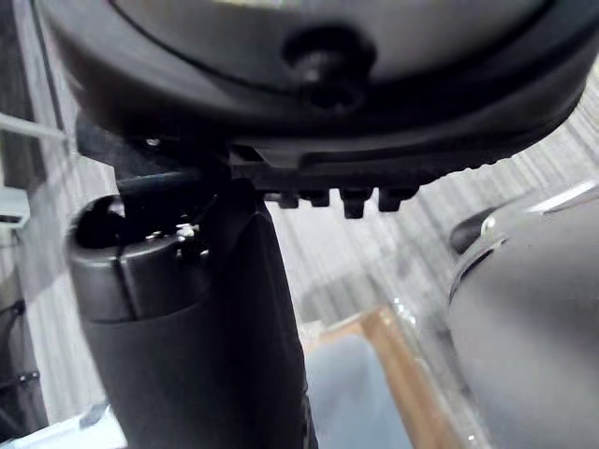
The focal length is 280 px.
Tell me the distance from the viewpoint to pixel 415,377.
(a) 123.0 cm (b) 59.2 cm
b
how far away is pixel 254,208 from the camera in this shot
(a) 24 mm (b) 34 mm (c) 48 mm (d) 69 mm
d
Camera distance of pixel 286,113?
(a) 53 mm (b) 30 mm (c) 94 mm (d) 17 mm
a
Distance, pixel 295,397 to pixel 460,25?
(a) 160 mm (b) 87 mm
b
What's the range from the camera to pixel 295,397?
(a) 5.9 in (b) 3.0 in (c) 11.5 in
b
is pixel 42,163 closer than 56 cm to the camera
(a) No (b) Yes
a
